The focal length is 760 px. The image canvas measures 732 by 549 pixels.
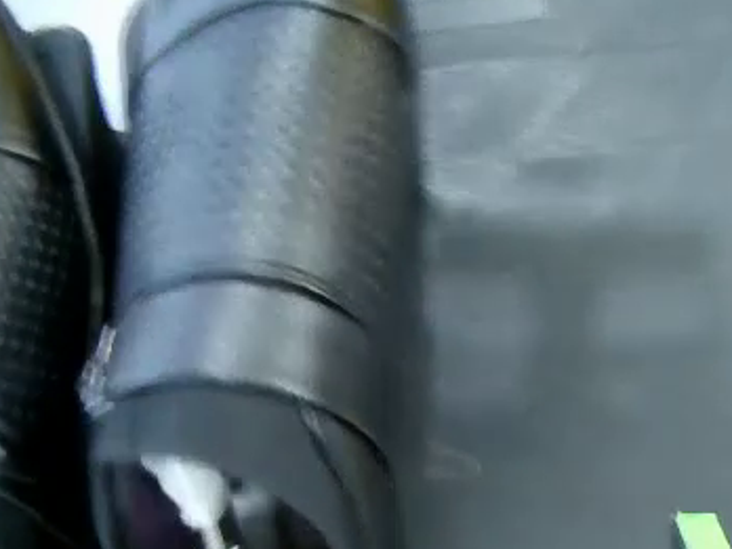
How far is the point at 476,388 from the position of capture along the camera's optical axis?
0.759 ft

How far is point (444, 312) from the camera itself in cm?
23.1

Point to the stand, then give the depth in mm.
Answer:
[613,287], 218 mm

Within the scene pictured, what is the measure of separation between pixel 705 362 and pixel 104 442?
0.559ft

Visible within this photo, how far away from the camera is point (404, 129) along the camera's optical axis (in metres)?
0.201

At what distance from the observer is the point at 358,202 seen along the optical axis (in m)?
0.176

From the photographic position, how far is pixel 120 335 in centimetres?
16.7

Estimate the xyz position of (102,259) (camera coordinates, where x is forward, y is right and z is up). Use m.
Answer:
(0.238, -0.086, 0.006)

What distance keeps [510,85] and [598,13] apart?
0.113ft

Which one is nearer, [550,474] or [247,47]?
[247,47]

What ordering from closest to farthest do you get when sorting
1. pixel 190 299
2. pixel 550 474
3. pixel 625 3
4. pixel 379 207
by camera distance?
pixel 190 299
pixel 379 207
pixel 625 3
pixel 550 474

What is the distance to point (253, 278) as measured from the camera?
15.9 centimetres

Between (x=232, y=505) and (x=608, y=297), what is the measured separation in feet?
0.406

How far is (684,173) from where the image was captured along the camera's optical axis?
209 mm

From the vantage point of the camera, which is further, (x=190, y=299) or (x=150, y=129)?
(x=150, y=129)

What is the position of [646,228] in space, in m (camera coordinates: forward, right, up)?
(0.214, 0.082, 0.015)

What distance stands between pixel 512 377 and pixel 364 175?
0.086 meters

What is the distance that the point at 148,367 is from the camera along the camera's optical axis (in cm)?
15.3
